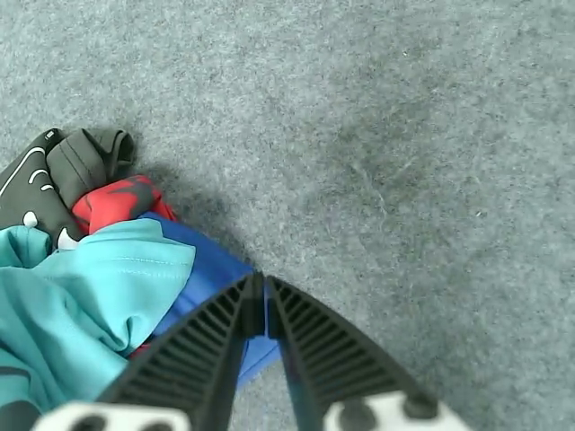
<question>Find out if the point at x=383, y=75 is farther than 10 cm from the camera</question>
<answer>Yes</answer>
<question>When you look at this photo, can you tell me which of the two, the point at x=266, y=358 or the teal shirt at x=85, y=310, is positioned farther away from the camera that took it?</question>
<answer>point at x=266, y=358</answer>
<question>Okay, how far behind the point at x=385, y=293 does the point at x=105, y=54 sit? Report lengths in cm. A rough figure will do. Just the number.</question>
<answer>6</answer>
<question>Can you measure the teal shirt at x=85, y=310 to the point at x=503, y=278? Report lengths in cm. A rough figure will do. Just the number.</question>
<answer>24</answer>
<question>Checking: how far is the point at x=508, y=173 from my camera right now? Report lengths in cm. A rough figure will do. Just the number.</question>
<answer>26</answer>
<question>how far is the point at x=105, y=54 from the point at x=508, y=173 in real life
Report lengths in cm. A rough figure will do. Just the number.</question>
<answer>31</answer>
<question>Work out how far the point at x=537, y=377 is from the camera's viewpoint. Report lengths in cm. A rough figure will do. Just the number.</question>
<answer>24</answer>
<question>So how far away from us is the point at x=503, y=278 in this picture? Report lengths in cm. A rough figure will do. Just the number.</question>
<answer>25</answer>
